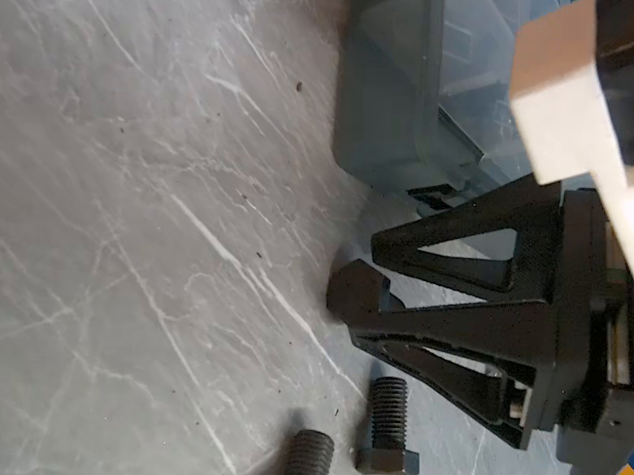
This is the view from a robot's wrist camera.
**What distance is the spot at pixel (116, 316) from the camera at? Answer in centimeters.**
15.6 cm

**What distance is the spot at pixel (614, 462) from the camera at? Answer in centimeters.**
16.6 cm

**What distance is the spot at pixel (107, 314) from the camera at? Answer in centimeters.**
15.5 cm

**What distance is the spot at pixel (166, 189) from the camera at? Answer in centimeters.**
17.4 cm

**What distance is the spot at pixel (29, 113) from the camera at? Answer in centimeters.**
14.6 cm

**What distance is the spot at pixel (592, 1) from the camera at? Answer in centimeters.**
12.6 cm

